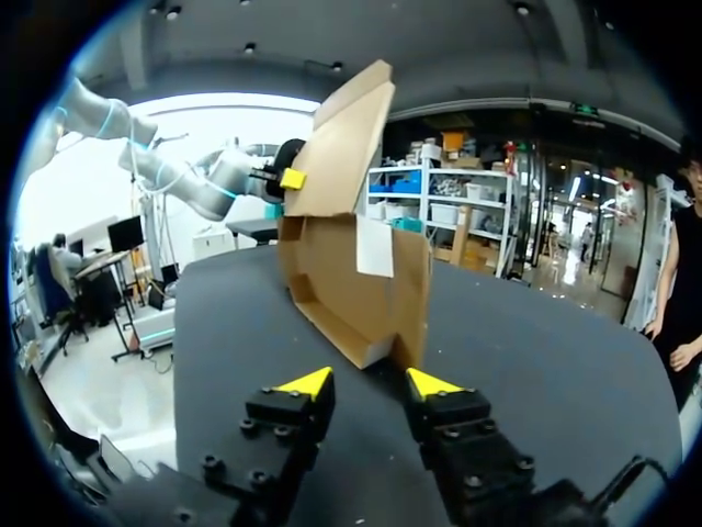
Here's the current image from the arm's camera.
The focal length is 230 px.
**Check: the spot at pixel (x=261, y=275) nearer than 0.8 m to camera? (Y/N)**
Y

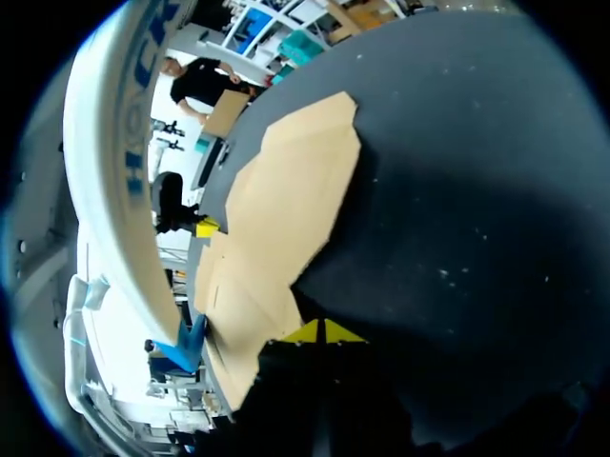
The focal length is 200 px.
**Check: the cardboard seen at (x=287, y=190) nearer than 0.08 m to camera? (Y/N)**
N

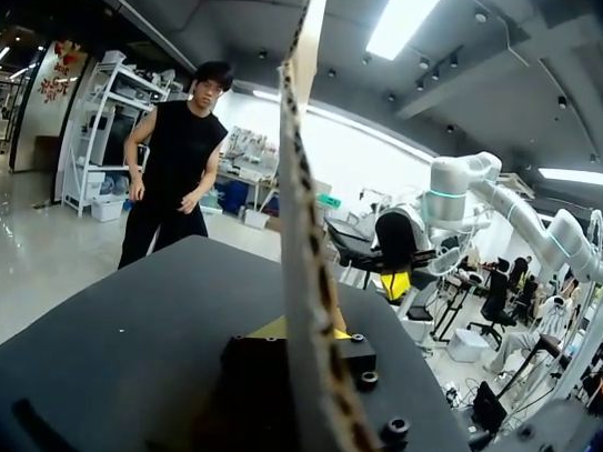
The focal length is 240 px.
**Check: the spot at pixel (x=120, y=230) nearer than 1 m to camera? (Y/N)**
N

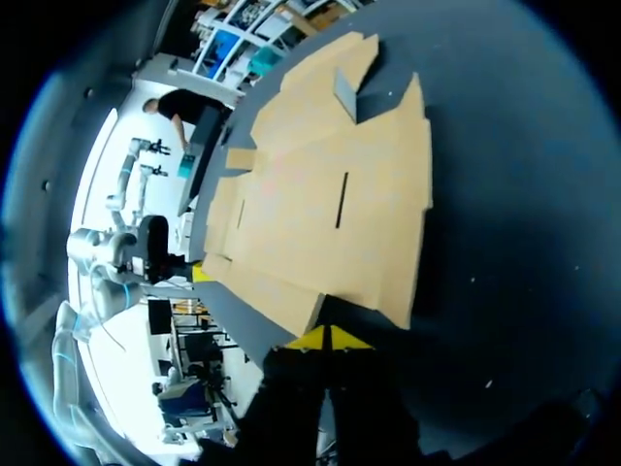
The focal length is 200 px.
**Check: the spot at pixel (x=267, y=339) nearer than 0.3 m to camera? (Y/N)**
Y

